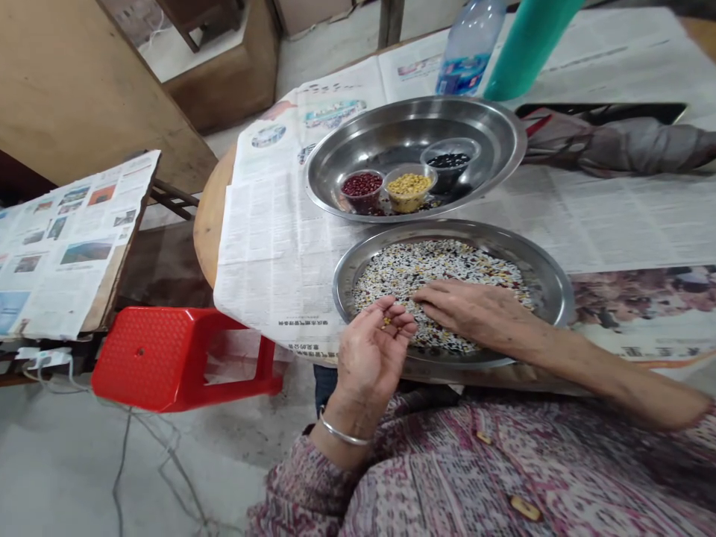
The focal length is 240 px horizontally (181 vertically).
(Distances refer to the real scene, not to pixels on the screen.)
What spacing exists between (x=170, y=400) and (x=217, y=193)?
639 millimetres

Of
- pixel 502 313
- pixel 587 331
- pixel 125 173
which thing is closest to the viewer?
pixel 502 313

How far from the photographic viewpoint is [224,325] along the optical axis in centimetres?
53.1

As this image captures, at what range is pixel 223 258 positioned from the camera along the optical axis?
43.5 centimetres

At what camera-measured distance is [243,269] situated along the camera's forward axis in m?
0.419

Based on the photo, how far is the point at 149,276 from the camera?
107.9 cm

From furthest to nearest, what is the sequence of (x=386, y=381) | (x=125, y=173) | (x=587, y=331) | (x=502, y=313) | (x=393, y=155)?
(x=125, y=173)
(x=393, y=155)
(x=587, y=331)
(x=502, y=313)
(x=386, y=381)

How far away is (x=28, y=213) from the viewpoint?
2.459 feet

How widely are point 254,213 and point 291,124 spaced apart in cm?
30.9

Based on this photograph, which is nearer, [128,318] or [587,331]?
[587,331]

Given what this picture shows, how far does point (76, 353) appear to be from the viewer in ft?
1.867

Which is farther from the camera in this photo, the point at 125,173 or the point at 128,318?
the point at 125,173

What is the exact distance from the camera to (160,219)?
49.61 inches

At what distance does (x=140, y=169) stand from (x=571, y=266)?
1.214 m

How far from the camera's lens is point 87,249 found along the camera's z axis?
0.586 meters

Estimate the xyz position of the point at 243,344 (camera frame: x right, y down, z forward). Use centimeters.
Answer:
(-46.7, 42.9, 89.6)

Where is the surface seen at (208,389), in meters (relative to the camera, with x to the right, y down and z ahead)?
(-0.360, 0.400, 0.496)

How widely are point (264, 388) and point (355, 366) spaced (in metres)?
0.666

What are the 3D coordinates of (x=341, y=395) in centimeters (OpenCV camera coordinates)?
(-1.7, 16.8, 24.0)

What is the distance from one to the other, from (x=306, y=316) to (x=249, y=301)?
0.366 ft

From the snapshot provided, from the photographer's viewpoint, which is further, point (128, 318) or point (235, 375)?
point (235, 375)

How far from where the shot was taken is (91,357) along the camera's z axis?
577 mm

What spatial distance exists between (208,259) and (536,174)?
0.563m
